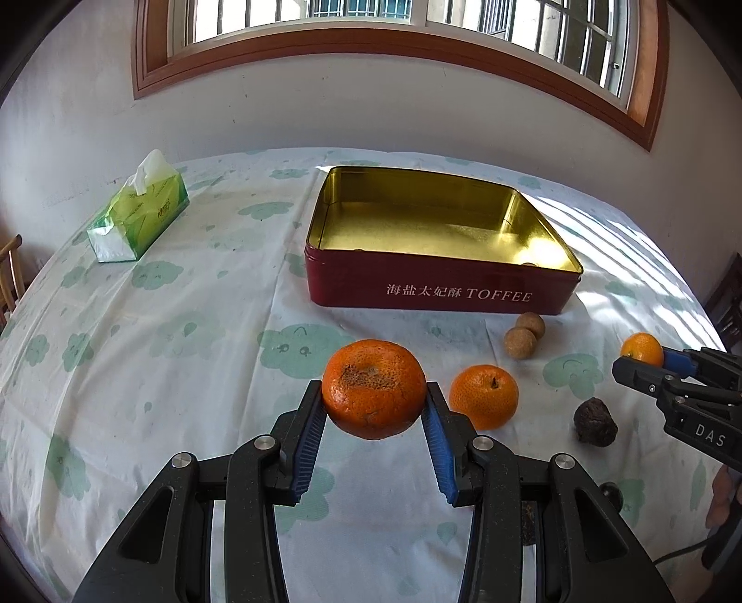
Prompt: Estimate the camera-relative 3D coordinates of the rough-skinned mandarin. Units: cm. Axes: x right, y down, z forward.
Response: (0.0, 2.7, 9.9)

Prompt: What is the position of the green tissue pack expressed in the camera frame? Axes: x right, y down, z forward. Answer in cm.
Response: (-27.2, -11.4, 23.5)

